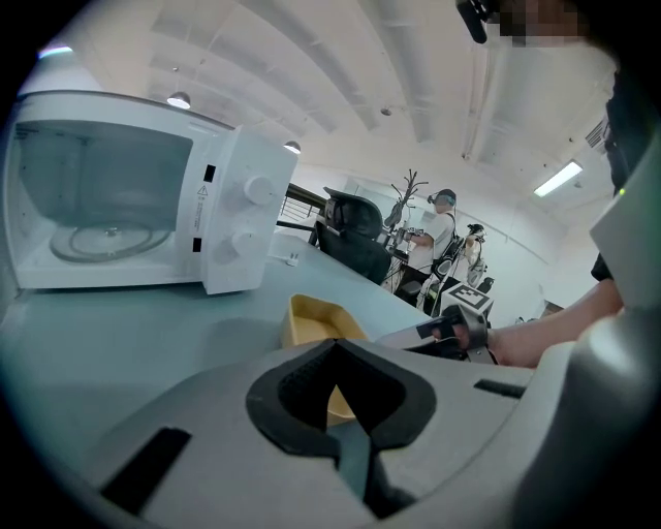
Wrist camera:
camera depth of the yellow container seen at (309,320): 245 millimeters
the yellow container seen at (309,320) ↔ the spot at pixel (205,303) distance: 171 millimeters
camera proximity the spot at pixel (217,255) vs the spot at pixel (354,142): The spot at pixel (217,255)
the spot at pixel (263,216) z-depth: 216 millimeters
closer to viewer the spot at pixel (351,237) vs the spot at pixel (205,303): The spot at pixel (205,303)
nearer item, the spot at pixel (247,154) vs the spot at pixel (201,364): The spot at pixel (201,364)
